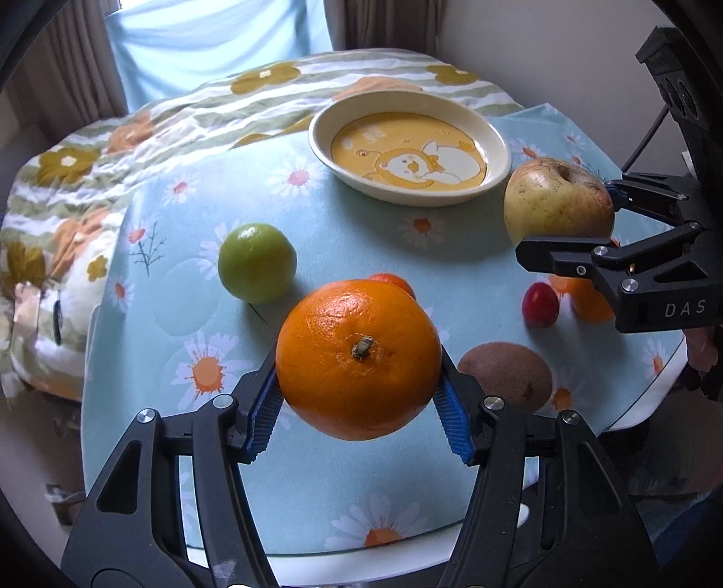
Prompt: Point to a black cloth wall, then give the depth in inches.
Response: Not in the image

